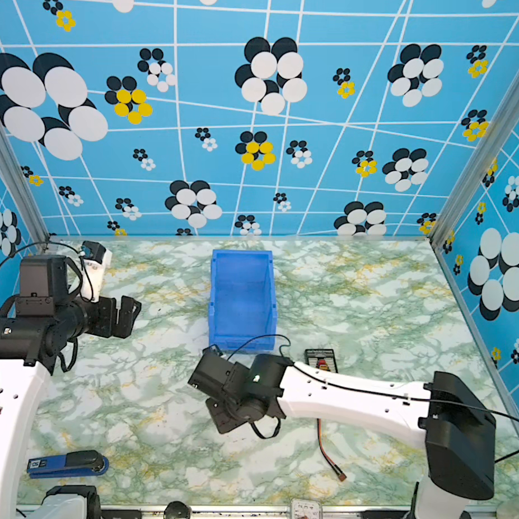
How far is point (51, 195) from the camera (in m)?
1.15
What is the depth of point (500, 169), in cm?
99.5
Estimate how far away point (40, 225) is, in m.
1.21
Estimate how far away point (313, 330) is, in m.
1.03
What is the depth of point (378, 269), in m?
1.15
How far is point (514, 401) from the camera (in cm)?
94.5
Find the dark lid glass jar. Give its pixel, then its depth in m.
(177, 515), 0.678 m
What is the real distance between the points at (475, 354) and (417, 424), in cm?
67.0
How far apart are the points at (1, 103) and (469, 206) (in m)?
1.20
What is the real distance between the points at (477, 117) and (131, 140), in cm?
82.5
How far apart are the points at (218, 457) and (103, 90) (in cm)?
83.1
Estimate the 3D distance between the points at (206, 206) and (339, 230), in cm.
40.9
